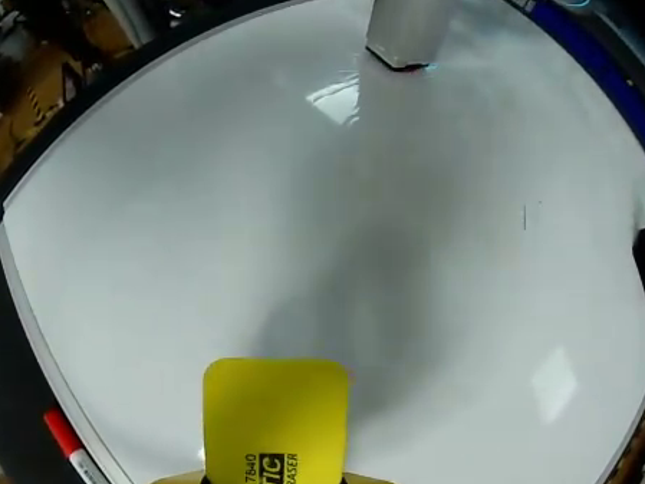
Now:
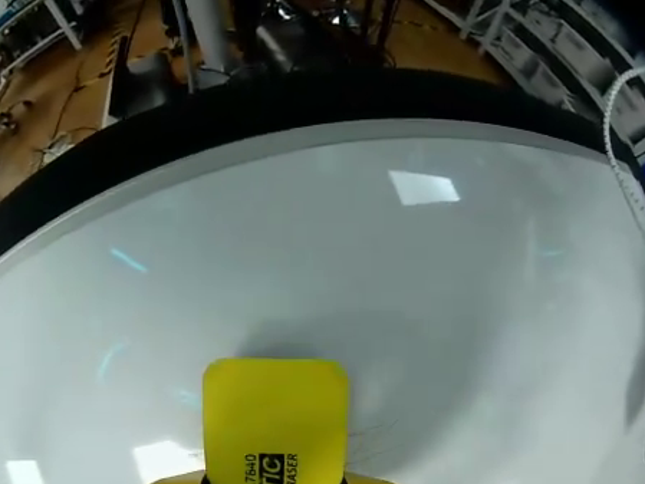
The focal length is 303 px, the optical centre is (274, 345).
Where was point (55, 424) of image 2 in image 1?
[231, 97]
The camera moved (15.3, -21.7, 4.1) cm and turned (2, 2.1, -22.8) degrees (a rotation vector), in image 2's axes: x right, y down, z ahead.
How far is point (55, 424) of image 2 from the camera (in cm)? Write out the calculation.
Match in image 1: (231, 97)
Lens distortion: too large to triangulate
Estimated depth ≈ 12.9 cm
